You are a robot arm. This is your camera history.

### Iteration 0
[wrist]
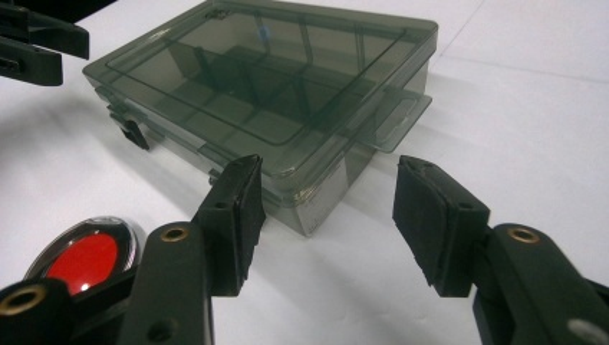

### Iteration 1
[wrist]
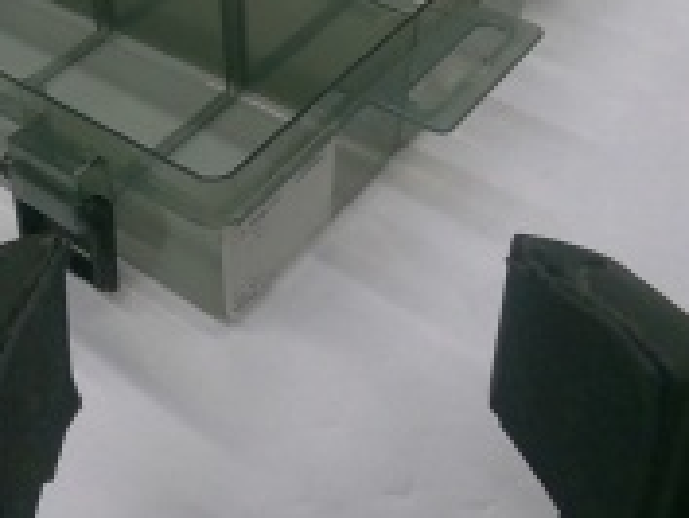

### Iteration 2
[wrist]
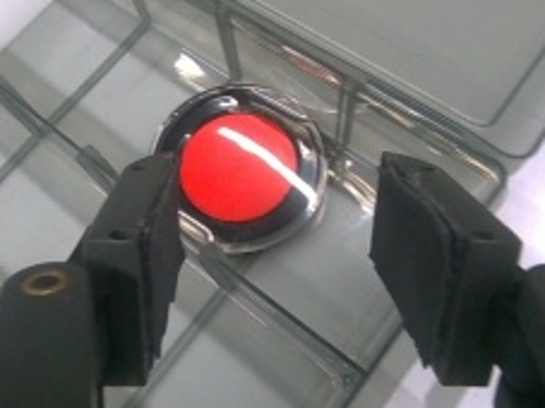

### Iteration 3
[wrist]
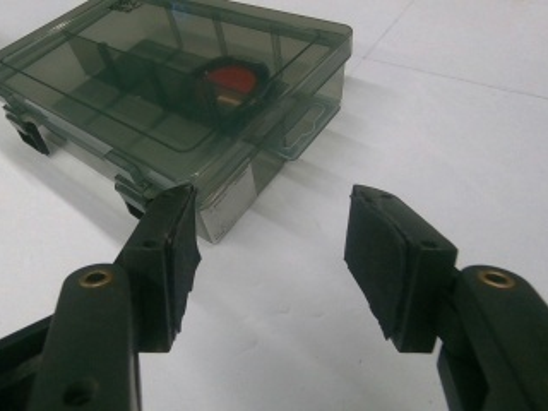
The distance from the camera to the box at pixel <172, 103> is 23.7cm.
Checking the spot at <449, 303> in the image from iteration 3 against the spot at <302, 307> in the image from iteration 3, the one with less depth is the spot at <449, 303> in the image from iteration 3.
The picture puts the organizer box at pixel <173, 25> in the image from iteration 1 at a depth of 22.2cm.
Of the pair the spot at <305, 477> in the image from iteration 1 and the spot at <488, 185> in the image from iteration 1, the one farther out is the spot at <488, 185> in the image from iteration 1.
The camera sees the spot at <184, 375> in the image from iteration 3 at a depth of 14.9cm.
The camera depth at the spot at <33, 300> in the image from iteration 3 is 17.4cm.
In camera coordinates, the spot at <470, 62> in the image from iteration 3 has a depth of 24.7cm.
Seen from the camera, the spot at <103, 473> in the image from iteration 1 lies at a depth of 15.2cm.
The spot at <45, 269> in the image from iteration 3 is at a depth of 18.5cm.
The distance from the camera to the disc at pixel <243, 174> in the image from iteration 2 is 17.5cm.
